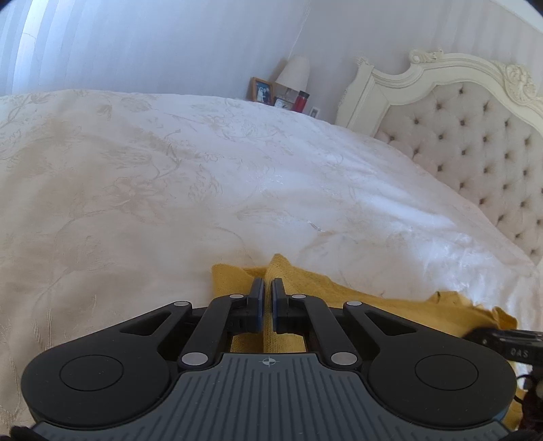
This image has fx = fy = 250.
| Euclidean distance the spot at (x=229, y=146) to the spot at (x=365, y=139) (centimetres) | 87.0 |
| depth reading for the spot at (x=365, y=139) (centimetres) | 103.6 |
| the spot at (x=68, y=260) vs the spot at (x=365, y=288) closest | spot at (x=68, y=260) |
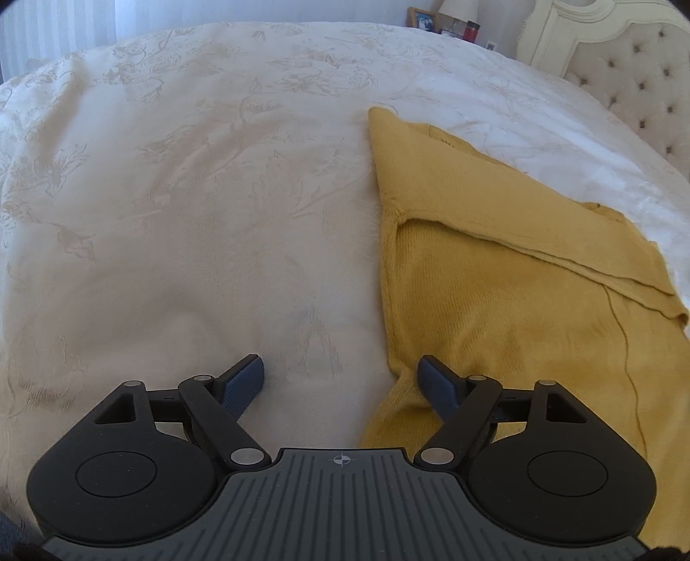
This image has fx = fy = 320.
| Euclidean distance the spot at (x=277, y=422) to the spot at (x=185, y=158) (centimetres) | 19.5 |
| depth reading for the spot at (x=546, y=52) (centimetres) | 93.2 |
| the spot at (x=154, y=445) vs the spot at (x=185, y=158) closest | spot at (x=154, y=445) |
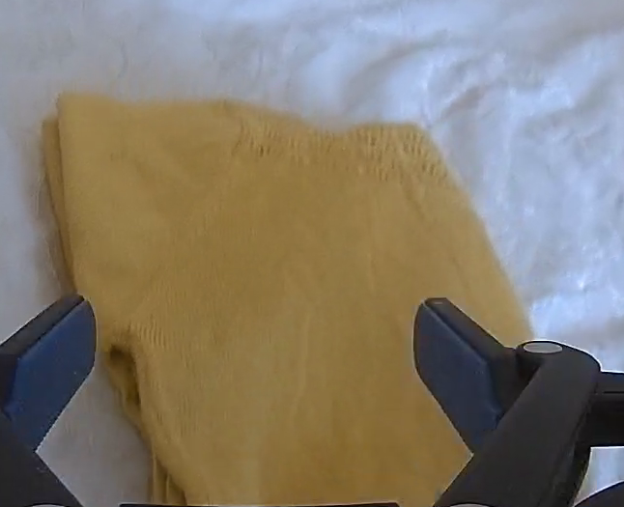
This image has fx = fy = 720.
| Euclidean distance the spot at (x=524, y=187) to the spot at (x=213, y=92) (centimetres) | 22.6 |
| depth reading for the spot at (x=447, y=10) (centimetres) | 66.6 |
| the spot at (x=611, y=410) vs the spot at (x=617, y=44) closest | spot at (x=611, y=410) |
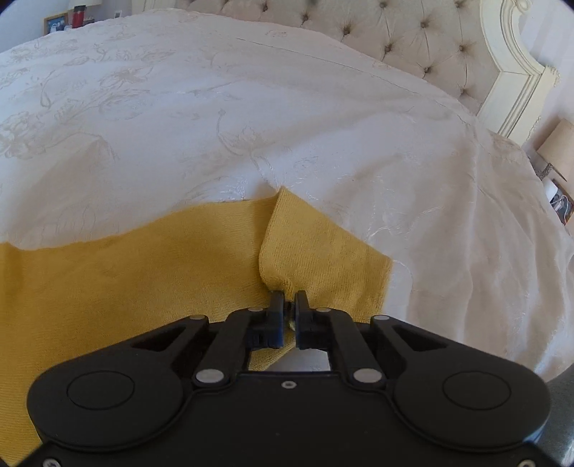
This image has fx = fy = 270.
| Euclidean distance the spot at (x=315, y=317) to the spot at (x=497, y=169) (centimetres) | 55.4 |
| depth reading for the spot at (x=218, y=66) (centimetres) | 32.5 |
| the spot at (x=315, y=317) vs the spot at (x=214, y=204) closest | spot at (x=315, y=317) |
